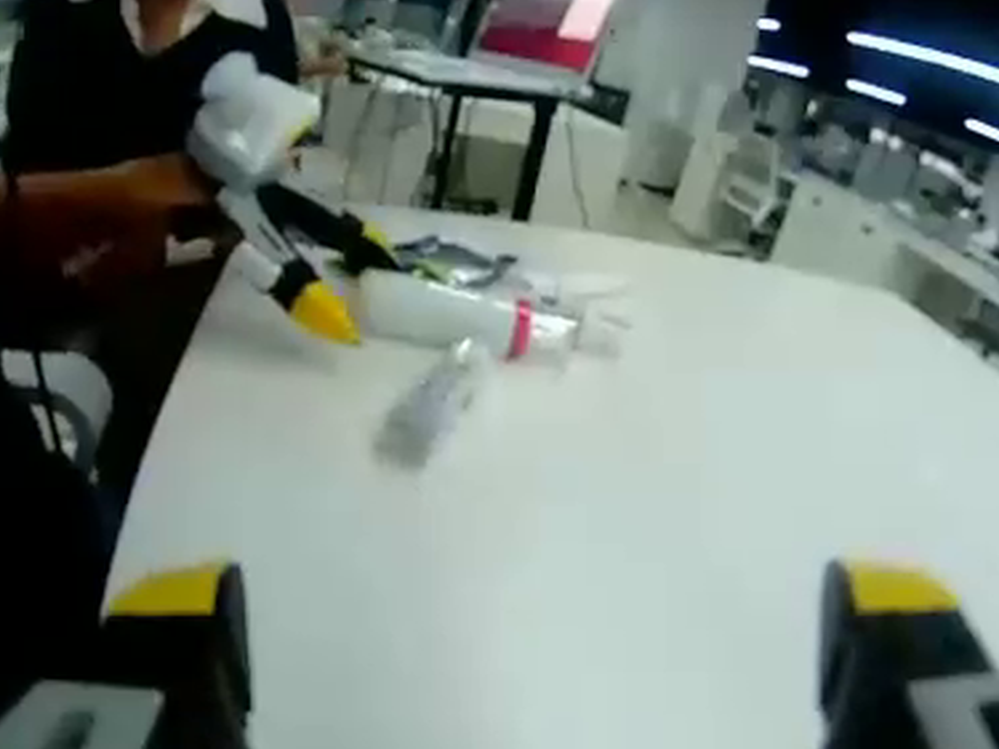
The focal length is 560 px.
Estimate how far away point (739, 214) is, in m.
3.630
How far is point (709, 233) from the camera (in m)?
3.833
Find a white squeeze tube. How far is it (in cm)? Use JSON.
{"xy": [414, 310], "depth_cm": 39.9}
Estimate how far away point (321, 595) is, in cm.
20.9
